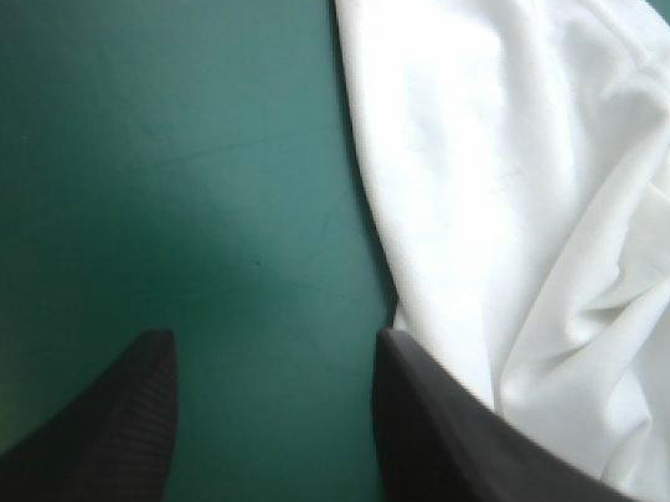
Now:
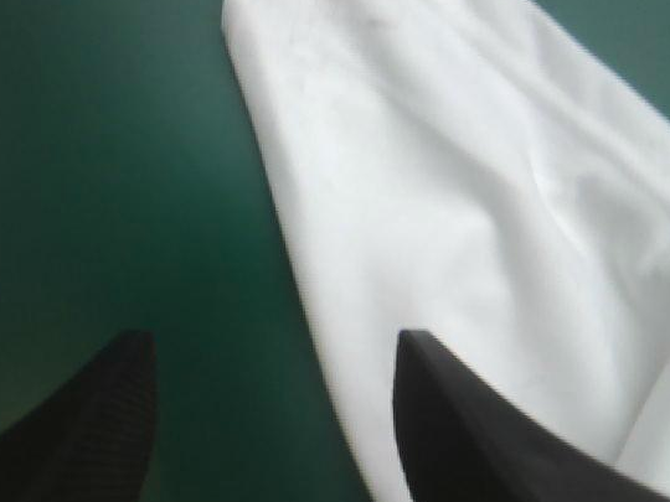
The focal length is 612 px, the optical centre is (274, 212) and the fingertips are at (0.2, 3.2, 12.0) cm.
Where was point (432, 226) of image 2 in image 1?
[455, 41]
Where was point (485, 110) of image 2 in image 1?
out of view
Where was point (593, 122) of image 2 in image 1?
out of view
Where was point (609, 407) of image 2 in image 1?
[568, 198]
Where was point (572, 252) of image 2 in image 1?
[556, 76]
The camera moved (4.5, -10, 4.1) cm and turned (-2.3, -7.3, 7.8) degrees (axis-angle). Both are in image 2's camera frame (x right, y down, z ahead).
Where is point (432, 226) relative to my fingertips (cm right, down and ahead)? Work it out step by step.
Match in image 1: (455, 41)
Lens distortion: small
Corrected for the turn = (455, 41) rotated by (2.3, 7.3, -7.8) degrees = (518, -24)
Shift in y = -24 − 226 = -250 px
Pixels from centre = -24 − 212 = -236 px
Depth = (focal length × move down − pixels from centre × move ahead) ÷ shift = (612 × (-10) − (-236) × 4.1) ÷ (-250) = (-6120 − (-967.6)) ÷ (-250) = -5152.4 ÷ (-250) = 20.6 cm
Right of the camera = (x − centre x) × depth ÷ focal length = (432 − 274) × 20.6 ÷ 612 = 5.3 cm
Down from the camera = (y − centre y) × depth ÷ focal length = (226 − 212) × 20.6 ÷ 612 = 0.5 cm
Offset = (right, down, depth) − fingertips = (5.3, 0.5, 20.6) − (0.2, 3.2, 12.0) = (5.1, -2.7, 8.6) cm
Between the fingers? no
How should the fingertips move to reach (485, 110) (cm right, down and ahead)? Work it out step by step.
Match in image 1: out of view, so can't triangulate
Estimated depth ≈ 20.4 cm
Right of the camera = (x − centre x) × depth ÷ focal length = (485 − 274) × 20.4 ÷ 612 = 7.0 cm
Down from the camera = (y − centre y) × depth ÷ focal length = (110 − 212) × 20.4 ÷ 612 = -3.4 cm
Offset = (right, down, depth) − fingertips = (7.0, -3.4, 20.4) − (0.2, 3.2, 12.0) = (6.8, -6.6, 8.4) cm
Between the fingers? no
